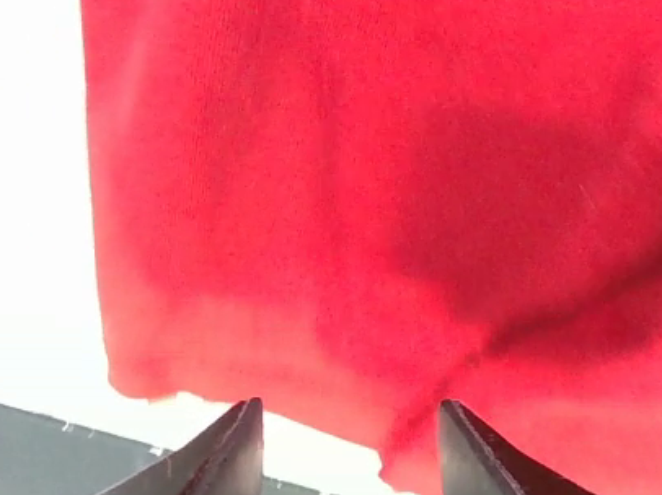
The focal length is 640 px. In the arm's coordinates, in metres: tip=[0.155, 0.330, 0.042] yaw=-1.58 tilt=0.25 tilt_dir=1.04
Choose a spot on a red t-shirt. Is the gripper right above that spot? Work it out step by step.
Red t-shirt: at (540, 181)
Where the gripper would land: (376, 323)
Gap right in the picture ≈ 0.034 m
Gap up in the picture ≈ 0.048 m
Picture right, in the arm's axes = (cos(yaw), sin(yaw)) = (cos(-1.58), sin(-1.58)) = (-0.009, -1.000)
Picture up, in the arm's axes = (-sin(yaw), cos(yaw)) = (1.000, -0.009)
Move = gap right × picture right + gap up × picture up = 0.034 × (-0.009, -1.000) + 0.048 × (1.000, -0.009) = (0.048, -0.034) m
Goal = tip + move = (0.155, 0.330) + (0.048, -0.034) = (0.203, 0.296) m
Distance to move = √(0.048² + (-0.034)²) = 0.059 m
Lined up (within 0.02 m)? 0.059 ≥ 0.02, so no
